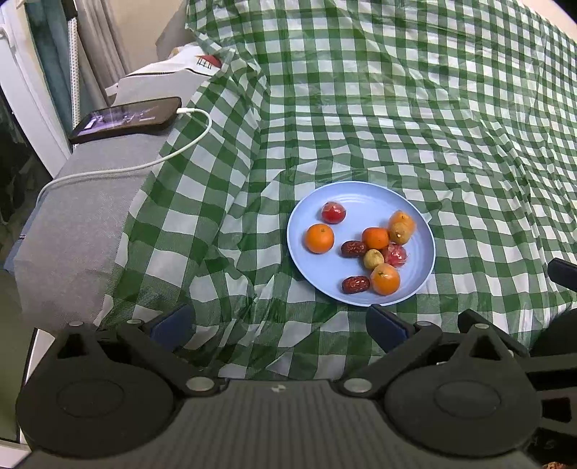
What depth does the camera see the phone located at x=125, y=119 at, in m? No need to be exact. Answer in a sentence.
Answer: The phone located at x=125, y=119 lies at roughly 0.28 meters from the camera.
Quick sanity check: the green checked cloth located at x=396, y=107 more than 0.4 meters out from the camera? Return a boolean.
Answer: true
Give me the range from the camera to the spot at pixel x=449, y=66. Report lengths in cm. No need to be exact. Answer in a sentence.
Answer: From the lens, the spot at pixel x=449, y=66 is about 49 centimeters away.
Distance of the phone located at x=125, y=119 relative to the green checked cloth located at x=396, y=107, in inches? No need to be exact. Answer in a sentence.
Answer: Going straight from the green checked cloth located at x=396, y=107 to the phone located at x=125, y=119 covers 23 inches.
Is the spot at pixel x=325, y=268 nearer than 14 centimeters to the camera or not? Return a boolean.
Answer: false
